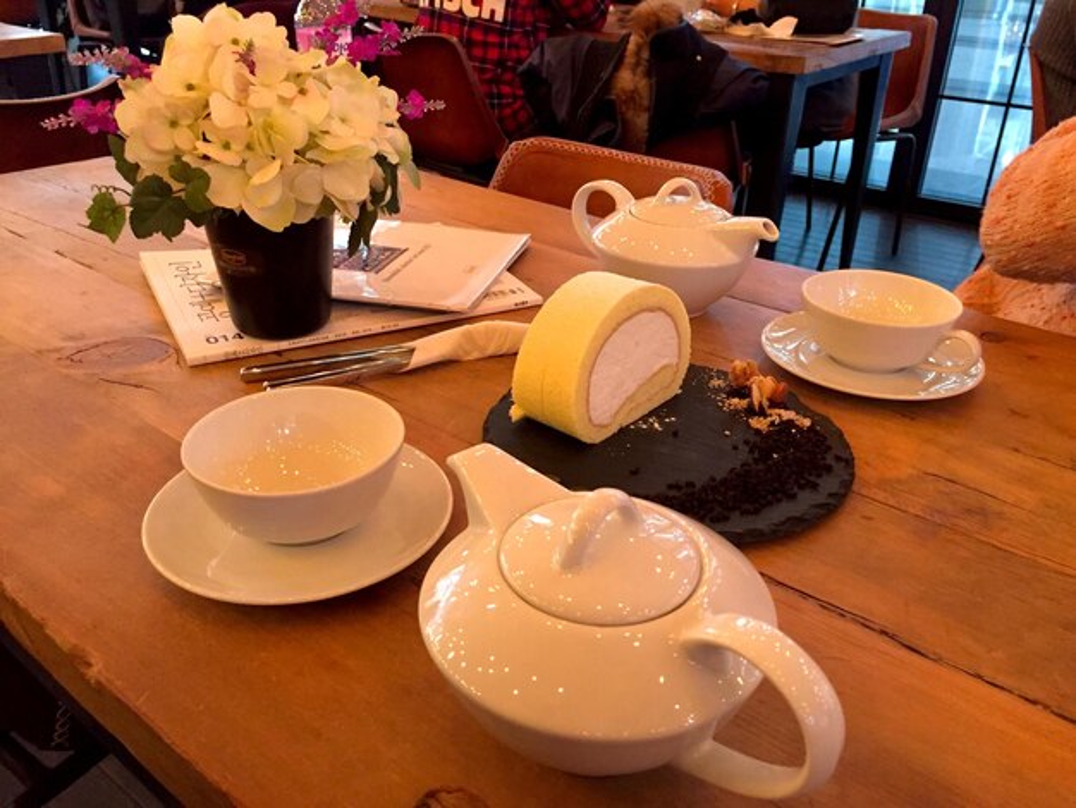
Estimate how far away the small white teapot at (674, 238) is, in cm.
96.2
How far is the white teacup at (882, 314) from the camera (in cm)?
87.5
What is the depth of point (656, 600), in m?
0.413
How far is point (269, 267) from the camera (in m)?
0.908
